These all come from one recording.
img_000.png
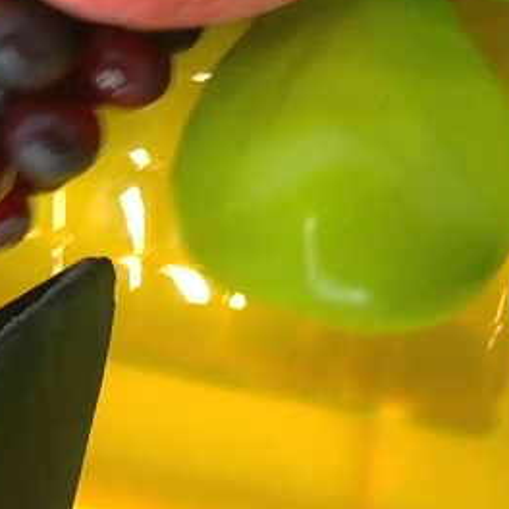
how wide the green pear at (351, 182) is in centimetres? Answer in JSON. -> {"result_cm": 6.7}
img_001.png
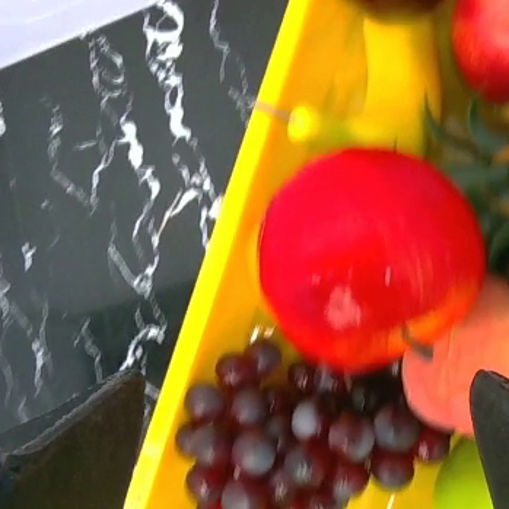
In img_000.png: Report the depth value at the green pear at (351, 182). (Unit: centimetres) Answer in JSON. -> {"result_cm": 13.1}
